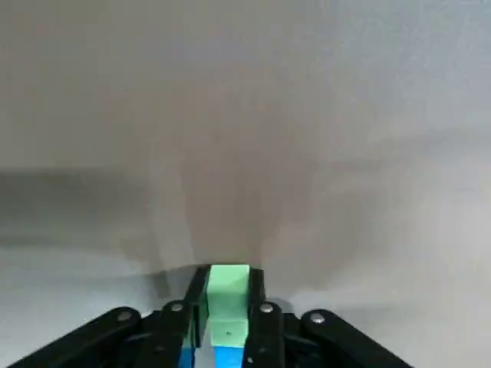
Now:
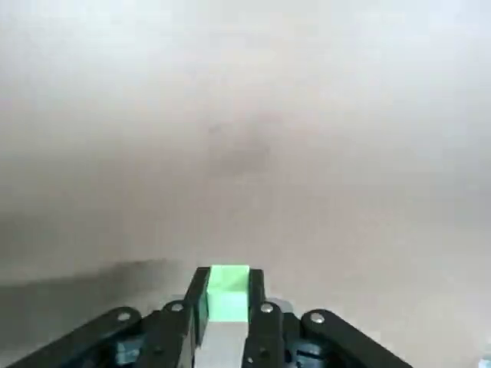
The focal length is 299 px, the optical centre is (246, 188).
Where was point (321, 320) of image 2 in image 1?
on the gripper
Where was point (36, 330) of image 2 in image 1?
[194, 162]
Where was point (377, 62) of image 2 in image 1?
out of view
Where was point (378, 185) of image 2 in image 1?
out of view
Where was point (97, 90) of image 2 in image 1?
out of view
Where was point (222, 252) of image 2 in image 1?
out of view
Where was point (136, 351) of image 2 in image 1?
on the gripper
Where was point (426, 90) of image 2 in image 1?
out of view
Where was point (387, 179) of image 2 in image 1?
out of view
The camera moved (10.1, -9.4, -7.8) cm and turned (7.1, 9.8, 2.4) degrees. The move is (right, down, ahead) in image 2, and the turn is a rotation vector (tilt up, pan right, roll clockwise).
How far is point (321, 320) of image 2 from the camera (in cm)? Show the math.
Match in image 1: it moves with the camera, so can't triangulate
Depth by eye: about 10.0 cm
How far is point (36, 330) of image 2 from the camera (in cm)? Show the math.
Match in image 1: (194, 162)
Lens distortion: small
Corrected for the turn = (194, 162) rotated by (-7.1, -9.8, -2.4) degrees = (139, 202)
Disparity in y = 202 - 330 = -128 px
Pixels from centre = 202 - 188 = 14 px
Depth = (focal length * move down - pixels from centre * move ahead) / disparity = (299 * (-9.4) - 14 * (-7.8)) / (-128) = (-2810.6 - (-109.2)) / (-128) = -2701.4 / (-128) = 21.1 cm
